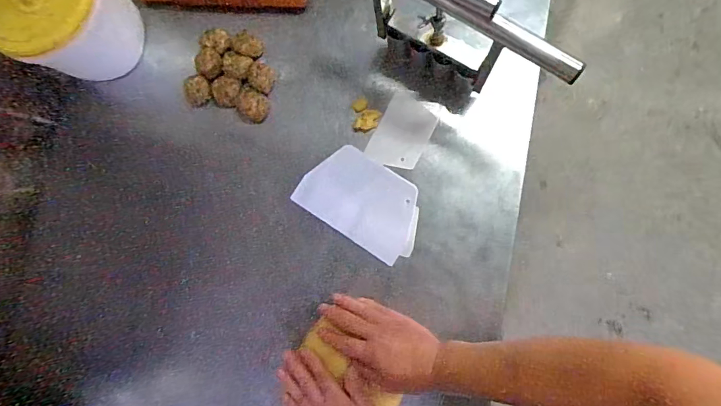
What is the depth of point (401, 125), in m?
0.652
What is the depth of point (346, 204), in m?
0.642
